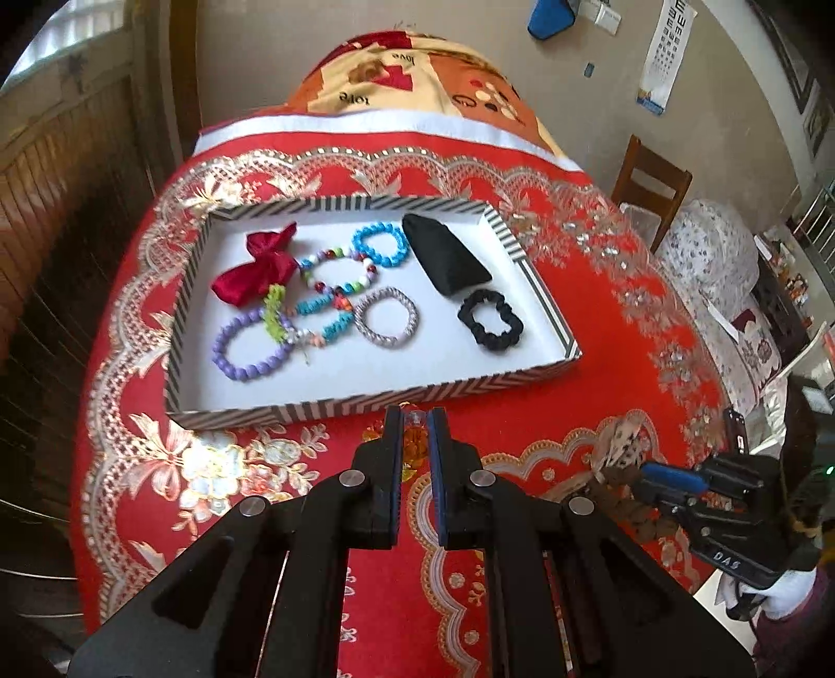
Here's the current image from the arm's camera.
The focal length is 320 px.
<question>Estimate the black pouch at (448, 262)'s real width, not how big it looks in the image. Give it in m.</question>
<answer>Close to 0.046m.</answer>
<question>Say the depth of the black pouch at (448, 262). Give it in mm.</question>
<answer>It's roughly 295mm from the lens.</answer>
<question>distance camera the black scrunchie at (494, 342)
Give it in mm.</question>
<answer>It's 272mm away.</answer>
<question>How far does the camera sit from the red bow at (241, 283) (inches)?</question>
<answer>Roughly 9.6in from the viewpoint.</answer>
